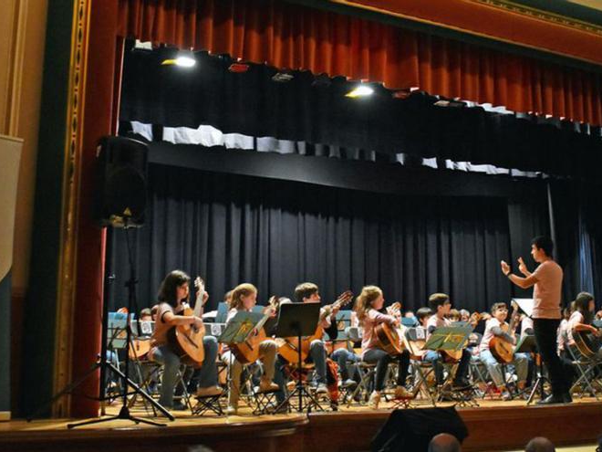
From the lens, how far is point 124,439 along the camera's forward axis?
4.85 meters

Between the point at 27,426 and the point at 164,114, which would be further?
the point at 164,114

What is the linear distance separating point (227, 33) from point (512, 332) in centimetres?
603

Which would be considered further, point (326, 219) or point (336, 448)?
point (326, 219)

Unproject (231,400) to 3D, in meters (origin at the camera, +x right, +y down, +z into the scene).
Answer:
(-0.67, 1.67, 7.39)

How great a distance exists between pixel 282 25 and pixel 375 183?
776 cm

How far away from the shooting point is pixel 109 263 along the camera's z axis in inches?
240

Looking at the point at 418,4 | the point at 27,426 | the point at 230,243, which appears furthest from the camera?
the point at 230,243

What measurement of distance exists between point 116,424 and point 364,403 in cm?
463

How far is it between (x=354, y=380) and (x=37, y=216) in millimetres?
5575

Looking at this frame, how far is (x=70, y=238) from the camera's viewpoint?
19.3ft

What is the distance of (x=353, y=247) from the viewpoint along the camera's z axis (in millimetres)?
15630

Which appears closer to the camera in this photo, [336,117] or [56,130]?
[56,130]

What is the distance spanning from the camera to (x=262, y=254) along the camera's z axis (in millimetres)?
14468

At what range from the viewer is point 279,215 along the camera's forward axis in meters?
14.8

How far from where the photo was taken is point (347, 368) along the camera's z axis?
10.3 metres

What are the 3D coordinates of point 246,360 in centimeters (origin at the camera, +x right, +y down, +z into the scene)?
(-52, 128, 736)

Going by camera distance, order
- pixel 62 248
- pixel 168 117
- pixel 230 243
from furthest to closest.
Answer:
pixel 230 243, pixel 168 117, pixel 62 248

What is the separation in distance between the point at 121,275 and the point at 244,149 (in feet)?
9.63

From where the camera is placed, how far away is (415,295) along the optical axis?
16.1 m

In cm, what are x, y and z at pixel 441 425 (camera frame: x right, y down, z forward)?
(114, 161, 616)

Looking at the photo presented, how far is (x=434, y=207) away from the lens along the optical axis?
16416mm

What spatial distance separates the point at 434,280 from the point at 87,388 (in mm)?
11378
